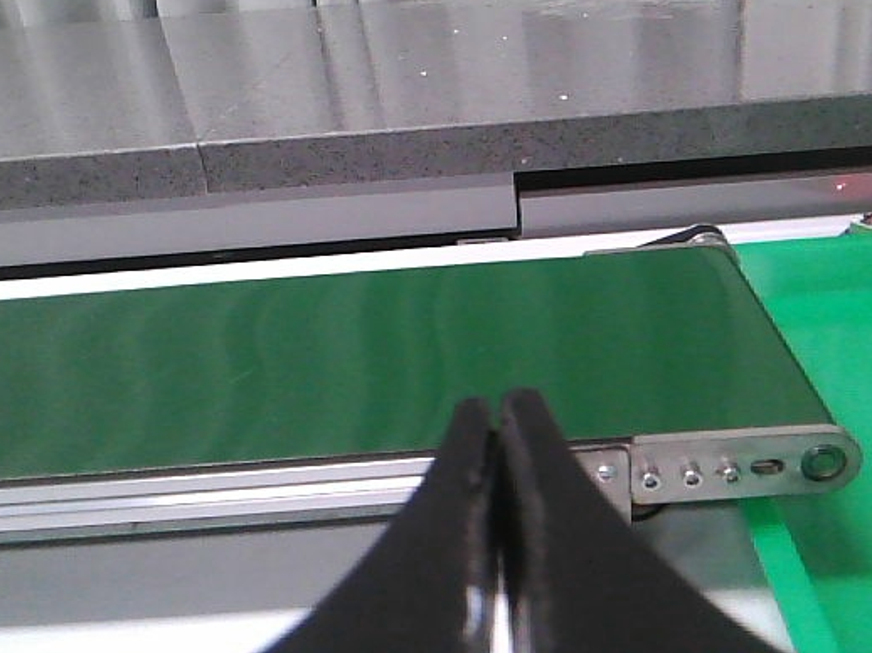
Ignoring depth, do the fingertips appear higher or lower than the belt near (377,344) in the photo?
lower
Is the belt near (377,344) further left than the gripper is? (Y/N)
Y
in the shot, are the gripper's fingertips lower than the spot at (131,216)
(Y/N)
Y
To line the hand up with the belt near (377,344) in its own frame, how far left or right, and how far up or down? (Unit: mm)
left 55 millimetres, down 107 millimetres
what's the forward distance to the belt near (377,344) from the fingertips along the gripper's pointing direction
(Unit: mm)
232 millimetres
